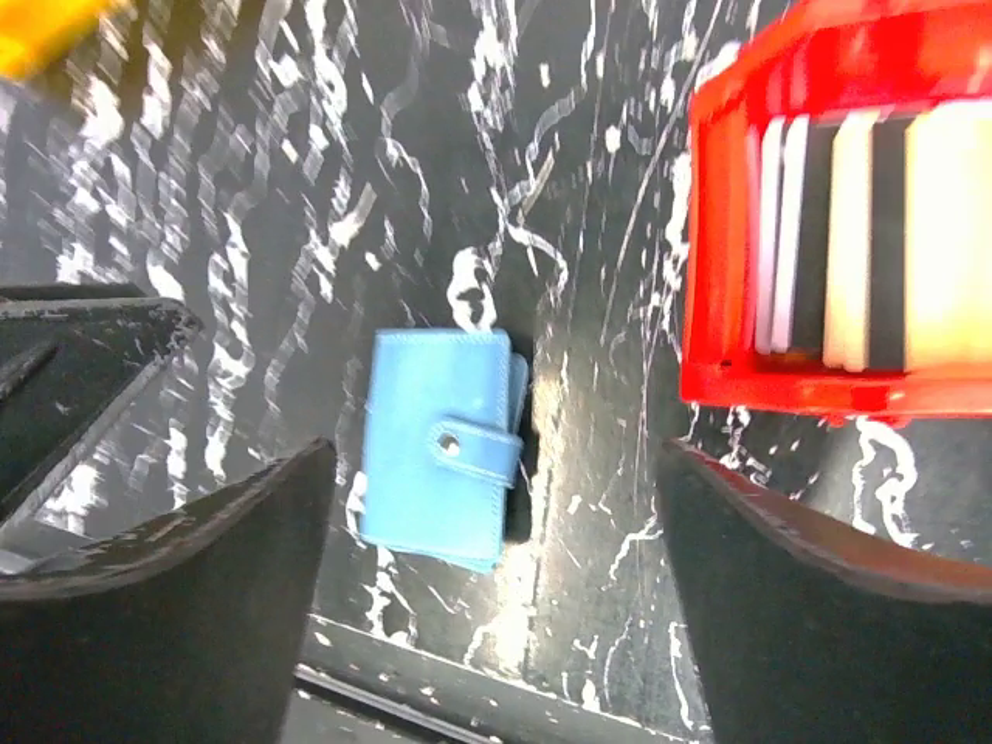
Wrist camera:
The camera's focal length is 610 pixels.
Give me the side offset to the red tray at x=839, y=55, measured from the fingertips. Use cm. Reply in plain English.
Just about 10.7 centimetres to the right.
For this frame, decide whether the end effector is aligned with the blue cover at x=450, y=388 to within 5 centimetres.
No.
